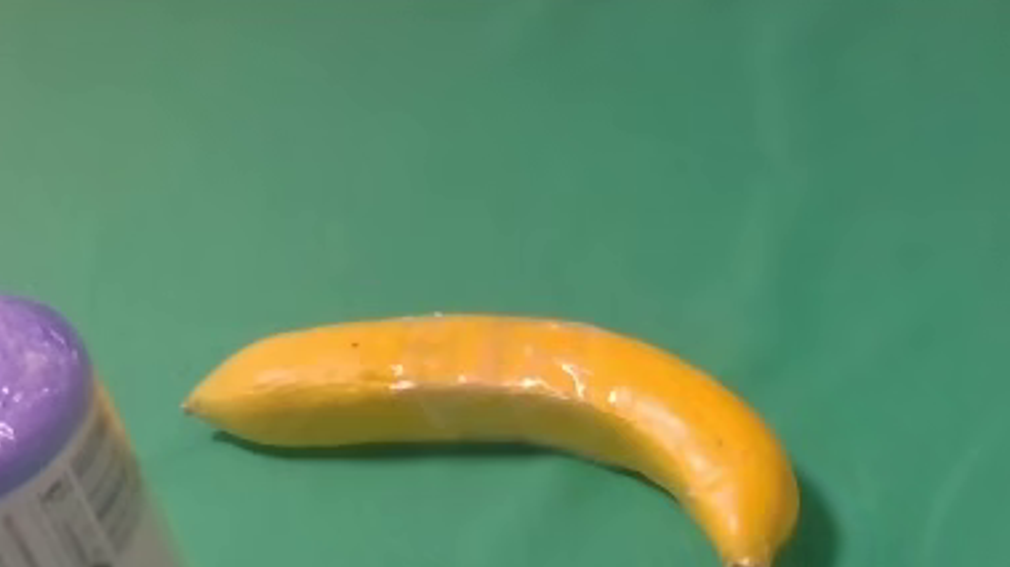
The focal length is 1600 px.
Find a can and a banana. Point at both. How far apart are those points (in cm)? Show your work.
Can: pixel (1, 533), depth ≈ 33.9 cm
Banana: pixel (518, 400), depth ≈ 45.5 cm
Offset in the image plane ≈ 10.6 cm
Depth offset = 45.5 − 33.9 = 11.6 cm
Distance = √(offset in the image plane² + depth offset²) = √(10.6² + 11.6²) = 15.7 cm
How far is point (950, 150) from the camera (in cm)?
56.5
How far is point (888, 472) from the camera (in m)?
0.468
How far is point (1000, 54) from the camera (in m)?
0.601
